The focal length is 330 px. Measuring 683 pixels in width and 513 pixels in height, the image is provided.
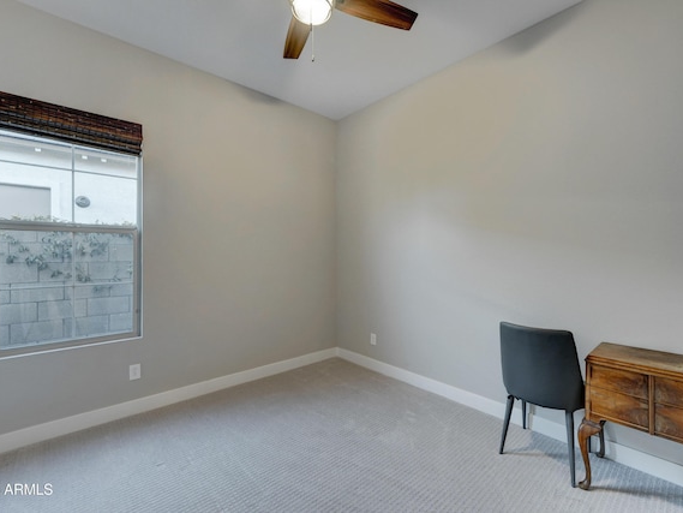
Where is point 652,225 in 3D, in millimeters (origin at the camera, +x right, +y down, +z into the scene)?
(1794, -181, 1843)

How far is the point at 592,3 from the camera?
203 cm

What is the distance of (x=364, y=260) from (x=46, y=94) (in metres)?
2.85

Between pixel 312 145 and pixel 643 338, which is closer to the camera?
pixel 643 338

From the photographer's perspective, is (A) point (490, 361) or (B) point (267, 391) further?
(B) point (267, 391)

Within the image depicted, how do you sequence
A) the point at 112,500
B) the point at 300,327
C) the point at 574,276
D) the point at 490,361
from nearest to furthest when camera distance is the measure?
1. the point at 112,500
2. the point at 574,276
3. the point at 490,361
4. the point at 300,327

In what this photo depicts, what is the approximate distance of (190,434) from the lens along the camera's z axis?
2323mm

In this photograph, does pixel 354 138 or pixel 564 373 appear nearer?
pixel 564 373

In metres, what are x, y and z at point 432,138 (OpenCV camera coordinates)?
(0.83, -1.07, 2.96)

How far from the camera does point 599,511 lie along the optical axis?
159cm

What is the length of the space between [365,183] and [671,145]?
95.2 inches

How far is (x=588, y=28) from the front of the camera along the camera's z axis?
2043mm

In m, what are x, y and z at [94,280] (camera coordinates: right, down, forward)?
(-1.84, 0.18, 2.50)

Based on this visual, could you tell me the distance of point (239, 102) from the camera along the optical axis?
313 centimetres

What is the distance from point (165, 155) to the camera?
273 cm

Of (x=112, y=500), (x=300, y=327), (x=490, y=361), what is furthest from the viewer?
(x=300, y=327)

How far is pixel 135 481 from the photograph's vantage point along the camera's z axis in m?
1.85

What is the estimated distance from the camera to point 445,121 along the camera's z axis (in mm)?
2851

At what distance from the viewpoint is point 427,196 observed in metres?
3.01

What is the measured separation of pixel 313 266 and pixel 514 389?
2.36 metres

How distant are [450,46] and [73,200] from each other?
3018 millimetres

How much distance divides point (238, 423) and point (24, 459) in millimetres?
1220

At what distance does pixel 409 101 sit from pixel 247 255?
7.07 feet
